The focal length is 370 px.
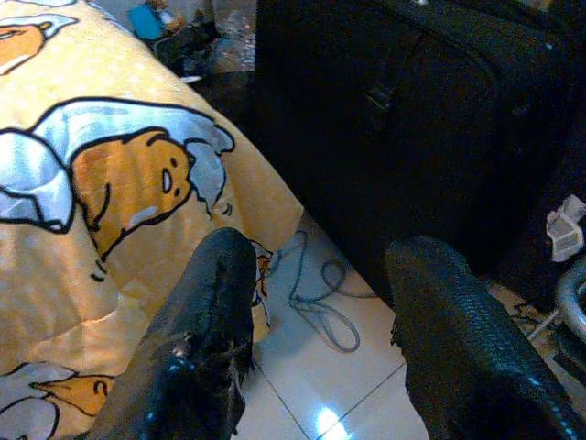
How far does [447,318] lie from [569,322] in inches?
19.61

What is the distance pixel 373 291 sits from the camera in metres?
0.904

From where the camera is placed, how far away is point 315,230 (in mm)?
1018

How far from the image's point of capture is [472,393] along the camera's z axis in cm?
6.1

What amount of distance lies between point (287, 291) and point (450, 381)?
2.798 ft

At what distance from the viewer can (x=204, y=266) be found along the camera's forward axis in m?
0.077

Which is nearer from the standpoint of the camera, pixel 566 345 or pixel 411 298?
pixel 411 298

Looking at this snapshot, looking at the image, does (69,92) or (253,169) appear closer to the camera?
(69,92)

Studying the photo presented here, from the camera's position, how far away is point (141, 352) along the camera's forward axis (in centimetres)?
6.2

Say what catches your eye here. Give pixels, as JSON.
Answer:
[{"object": "loose cable", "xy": [295, 299]}]

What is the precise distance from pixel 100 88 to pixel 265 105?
602 millimetres

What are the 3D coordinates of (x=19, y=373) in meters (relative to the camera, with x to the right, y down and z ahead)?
(-0.329, 0.187, 0.454)

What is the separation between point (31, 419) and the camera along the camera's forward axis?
20.79 inches

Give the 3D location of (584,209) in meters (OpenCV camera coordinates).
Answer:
(0.518, -0.016, 0.656)

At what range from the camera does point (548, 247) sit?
0.753m

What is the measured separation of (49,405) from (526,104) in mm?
776

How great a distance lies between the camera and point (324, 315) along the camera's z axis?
87.2cm

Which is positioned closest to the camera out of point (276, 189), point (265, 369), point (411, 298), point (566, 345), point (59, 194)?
point (411, 298)
